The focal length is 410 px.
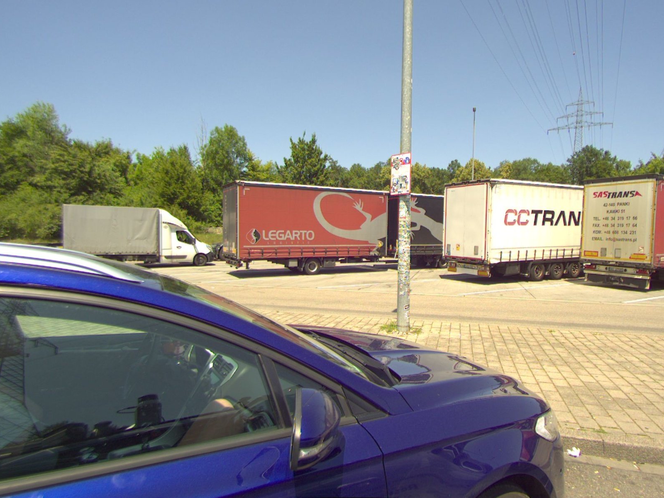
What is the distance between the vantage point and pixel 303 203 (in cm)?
1888

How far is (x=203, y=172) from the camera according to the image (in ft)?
139

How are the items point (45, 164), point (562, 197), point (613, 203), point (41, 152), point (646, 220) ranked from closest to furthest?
point (646, 220) → point (613, 203) → point (562, 197) → point (45, 164) → point (41, 152)

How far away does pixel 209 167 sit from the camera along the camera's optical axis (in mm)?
41458

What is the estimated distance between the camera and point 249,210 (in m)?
17.7

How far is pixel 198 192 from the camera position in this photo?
40402mm

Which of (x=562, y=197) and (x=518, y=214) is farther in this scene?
(x=562, y=197)

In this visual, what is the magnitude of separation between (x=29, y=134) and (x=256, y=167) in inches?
839

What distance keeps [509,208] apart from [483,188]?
1797 mm

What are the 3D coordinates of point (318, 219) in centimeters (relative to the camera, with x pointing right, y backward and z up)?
(-62, -1928, 133)

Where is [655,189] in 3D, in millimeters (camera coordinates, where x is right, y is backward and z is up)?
(11298, -13799, 1987)

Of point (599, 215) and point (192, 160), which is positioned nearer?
point (599, 215)

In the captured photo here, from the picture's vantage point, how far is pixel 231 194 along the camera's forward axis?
17.7 m

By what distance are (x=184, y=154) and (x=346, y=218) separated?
30.3 m

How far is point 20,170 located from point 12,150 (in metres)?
7.41

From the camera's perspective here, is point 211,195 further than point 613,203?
Yes

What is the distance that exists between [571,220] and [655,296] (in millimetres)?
6245

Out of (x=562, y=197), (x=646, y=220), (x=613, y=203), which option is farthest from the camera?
(x=562, y=197)

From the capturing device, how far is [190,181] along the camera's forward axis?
124ft

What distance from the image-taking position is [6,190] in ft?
132

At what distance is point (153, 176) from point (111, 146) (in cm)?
1208

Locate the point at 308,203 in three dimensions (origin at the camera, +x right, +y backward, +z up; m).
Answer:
(-1.04, -18.98, 2.02)

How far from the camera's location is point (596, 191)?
50.4 ft
